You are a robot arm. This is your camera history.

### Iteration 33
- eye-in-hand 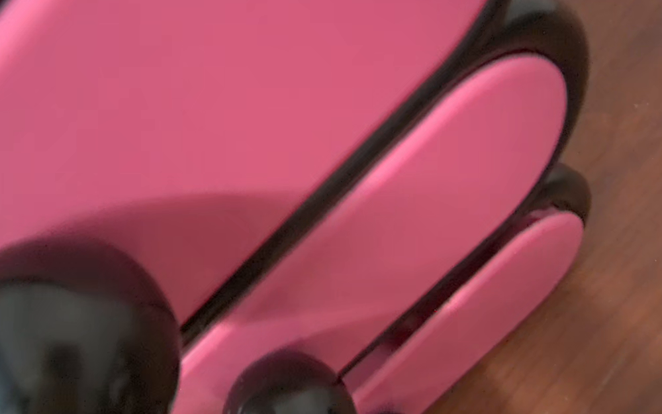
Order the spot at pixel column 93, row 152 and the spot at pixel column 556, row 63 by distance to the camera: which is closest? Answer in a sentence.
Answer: From the camera's viewpoint, the closer of the spot at pixel column 93, row 152 and the spot at pixel column 556, row 63 is the spot at pixel column 93, row 152.
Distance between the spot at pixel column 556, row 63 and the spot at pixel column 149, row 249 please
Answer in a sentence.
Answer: The vector from the spot at pixel column 556, row 63 to the spot at pixel column 149, row 249 has a length of 0.081 metres.

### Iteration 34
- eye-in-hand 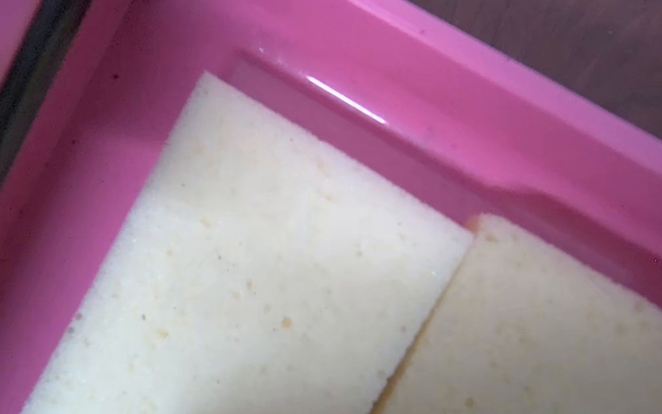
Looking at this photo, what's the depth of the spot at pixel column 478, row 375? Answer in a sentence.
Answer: Relative to the camera, the spot at pixel column 478, row 375 sits at a depth of 0.102 metres.
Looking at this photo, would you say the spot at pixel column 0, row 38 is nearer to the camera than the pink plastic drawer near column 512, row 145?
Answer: Yes
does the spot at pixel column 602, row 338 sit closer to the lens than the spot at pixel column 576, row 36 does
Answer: Yes
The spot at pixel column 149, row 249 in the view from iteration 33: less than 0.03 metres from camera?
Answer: No
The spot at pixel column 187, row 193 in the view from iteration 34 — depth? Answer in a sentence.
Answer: Along the camera's viewing axis, the spot at pixel column 187, row 193 in the view from iteration 34 is 0.102 metres out.
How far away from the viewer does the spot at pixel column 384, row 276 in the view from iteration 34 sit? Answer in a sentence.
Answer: From the lens, the spot at pixel column 384, row 276 in the view from iteration 34 is about 0.104 metres away.
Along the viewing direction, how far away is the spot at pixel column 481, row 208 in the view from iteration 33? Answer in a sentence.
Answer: Looking through the camera, the spot at pixel column 481, row 208 in the view from iteration 33 is about 0.105 metres away.
